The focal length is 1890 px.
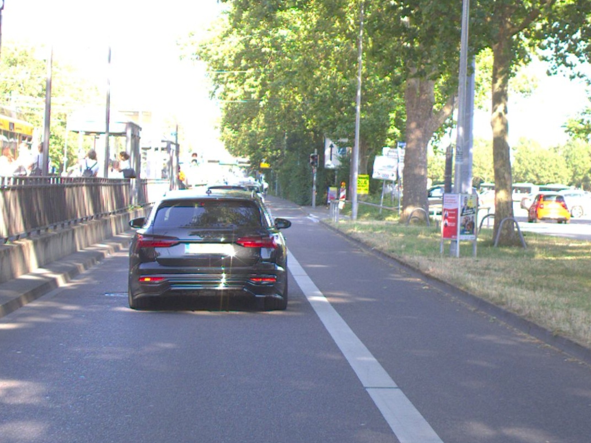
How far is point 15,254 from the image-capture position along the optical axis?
2451 cm

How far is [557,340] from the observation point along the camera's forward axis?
18026 mm

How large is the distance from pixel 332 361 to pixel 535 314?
16.0ft

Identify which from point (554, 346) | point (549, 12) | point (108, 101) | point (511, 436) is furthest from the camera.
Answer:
point (108, 101)

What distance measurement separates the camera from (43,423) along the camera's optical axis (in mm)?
11471

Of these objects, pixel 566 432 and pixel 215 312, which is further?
pixel 215 312

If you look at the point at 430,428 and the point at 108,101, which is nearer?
the point at 430,428

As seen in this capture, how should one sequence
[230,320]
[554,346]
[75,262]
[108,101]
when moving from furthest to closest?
[108,101] → [75,262] → [230,320] → [554,346]

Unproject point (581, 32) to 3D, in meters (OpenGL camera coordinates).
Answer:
(6.93, 4.56, -45.85)

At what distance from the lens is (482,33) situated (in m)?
47.8

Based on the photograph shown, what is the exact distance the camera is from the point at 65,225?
32.3m

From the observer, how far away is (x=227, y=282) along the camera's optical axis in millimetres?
20861

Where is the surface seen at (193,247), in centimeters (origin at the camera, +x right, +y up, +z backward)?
(-111, -28, -2052)

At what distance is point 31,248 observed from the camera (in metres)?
26.2

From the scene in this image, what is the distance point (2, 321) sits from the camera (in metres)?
19.4

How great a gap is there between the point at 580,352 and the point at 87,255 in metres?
17.2

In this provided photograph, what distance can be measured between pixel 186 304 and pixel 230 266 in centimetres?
188

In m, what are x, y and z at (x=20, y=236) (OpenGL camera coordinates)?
(-3.82, -0.21, -26.15)

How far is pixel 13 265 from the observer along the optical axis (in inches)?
951

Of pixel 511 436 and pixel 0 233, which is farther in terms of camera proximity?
pixel 0 233

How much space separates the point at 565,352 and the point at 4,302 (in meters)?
6.61

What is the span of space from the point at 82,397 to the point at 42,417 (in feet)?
3.52

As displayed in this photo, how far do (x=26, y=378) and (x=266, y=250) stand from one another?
709cm
